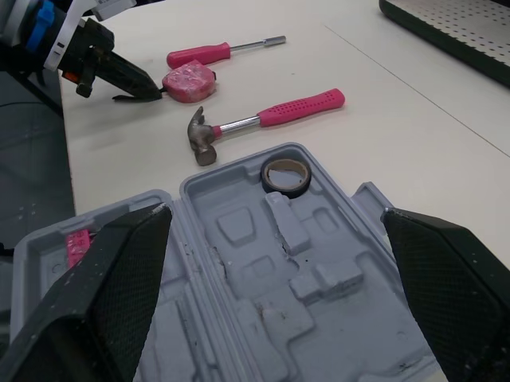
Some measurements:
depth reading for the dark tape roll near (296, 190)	25.9 cm
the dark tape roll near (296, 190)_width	4.3 cm
